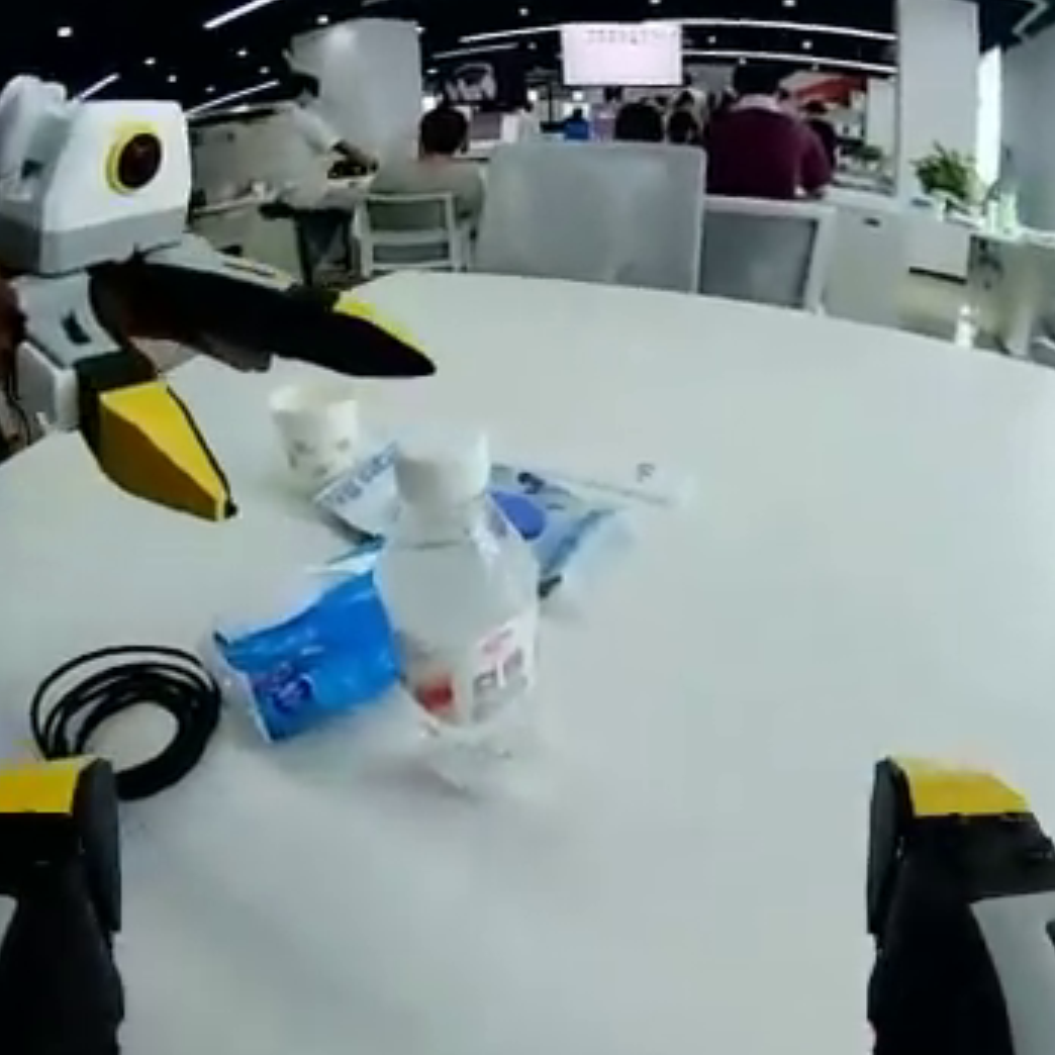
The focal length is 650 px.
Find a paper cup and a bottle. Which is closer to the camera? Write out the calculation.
Paper cup: at (313, 413), depth ≈ 49.0 cm
Bottle: at (456, 571), depth ≈ 22.5 cm
Comparison: 22.5 < 49.0
Closer: bottle
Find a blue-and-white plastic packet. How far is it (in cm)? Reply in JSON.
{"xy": [313, 662], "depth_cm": 33.6}
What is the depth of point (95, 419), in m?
0.15
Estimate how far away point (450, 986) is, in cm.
20.5
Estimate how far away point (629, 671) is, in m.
0.35
